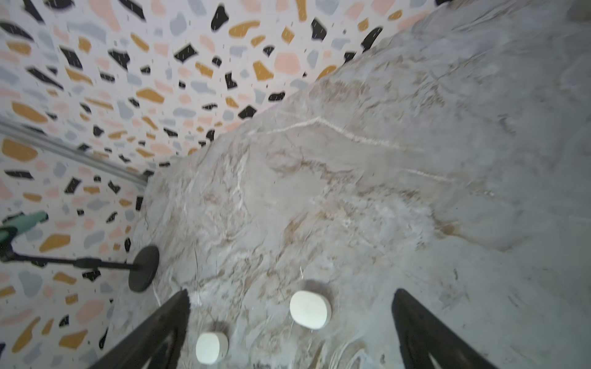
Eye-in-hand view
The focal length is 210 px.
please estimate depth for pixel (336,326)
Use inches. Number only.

11.4

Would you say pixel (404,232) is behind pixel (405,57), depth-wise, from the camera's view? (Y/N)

N.

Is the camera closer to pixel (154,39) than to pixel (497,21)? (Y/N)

N.

